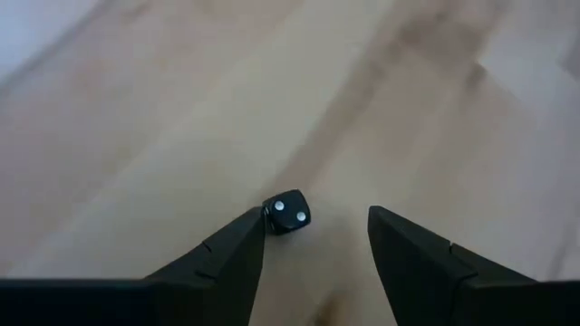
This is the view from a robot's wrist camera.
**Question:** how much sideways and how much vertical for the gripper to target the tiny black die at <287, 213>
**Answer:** 12 millimetres left, then 3 millimetres up.

